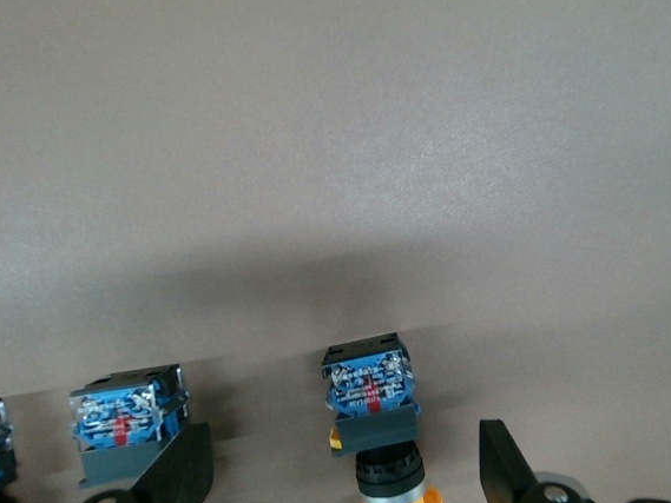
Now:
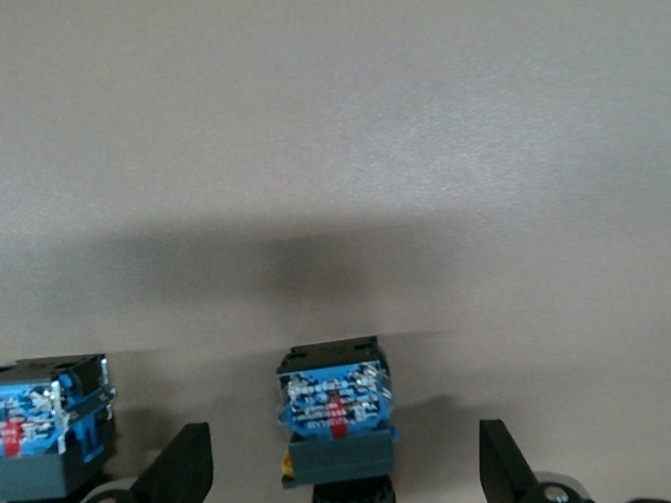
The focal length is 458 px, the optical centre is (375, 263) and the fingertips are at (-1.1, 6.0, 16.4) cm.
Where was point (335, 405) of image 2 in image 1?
[369, 387]
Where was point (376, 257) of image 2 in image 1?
[392, 269]
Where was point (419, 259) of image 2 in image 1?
[426, 268]
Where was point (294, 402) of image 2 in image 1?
[337, 387]
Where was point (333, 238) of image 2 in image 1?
[355, 257]
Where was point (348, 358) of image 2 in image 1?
[376, 350]
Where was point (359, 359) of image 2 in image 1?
[385, 350]
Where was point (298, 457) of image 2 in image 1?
[343, 431]
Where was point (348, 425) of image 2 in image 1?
[381, 402]
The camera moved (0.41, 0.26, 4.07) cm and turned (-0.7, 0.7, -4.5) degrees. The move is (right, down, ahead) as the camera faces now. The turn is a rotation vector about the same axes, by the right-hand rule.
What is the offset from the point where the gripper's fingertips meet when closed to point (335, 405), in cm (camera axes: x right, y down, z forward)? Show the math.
In image 1: (369, 387)
Lens distortion: small
Without the rotation = (369, 387) rotated by (0.7, -0.7, 4.5) degrees = (354, 380)
Parallax in y = 380 - 405 = -25 px
Pixels from centre = 380 - 263 = 117 px
Depth = (focal length * move down - pixels from centre * move ahead) / parallax = (458 * 0.26 - 117 * 4.07) / (-25) = (119.08 - 476.19) / (-25) = -357.11 / (-25) = 14.3 cm
Right of the camera = (x - centre x) * depth / focal length = (335 - 375) * 14.3 / 458 = -1.2 cm
Down from the camera = (y - centre y) * depth / focal length = (405 - 263) * 14.3 / 458 = 4.4 cm
From the fingertips = (right, down, depth) - fingertips = (-1.2, 4.4, 14.3) - (-1.1, 6.0, 16.4) = (-0.1, -1.6, -2.1) cm
Between the fingers? maybe
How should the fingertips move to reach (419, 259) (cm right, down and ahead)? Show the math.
In image 1: (426, 268)
Lens distortion: small
Without the rotation = (426, 268) rotated by (0.7, -0.7, 4.5) degrees = (420, 266)
Parallax in y = 266 - 259 = 7 px, too small to triangulate
Estimated depth: about 16.6 cm
Right of the camera = (x - centre x) * depth / focal length = (419 - 375) * 16.6 / 458 = 1.6 cm
Down from the camera = (y - centre y) * depth / focal length = (259 - 263) * 16.6 / 458 = -0.1 cm
From the fingertips = (right, down, depth) - fingertips = (1.6, -0.1, 16.6) - (-1.1, 6.0, 16.4) = (2.7, -6.1, 0.2) cm
Between the fingers? no
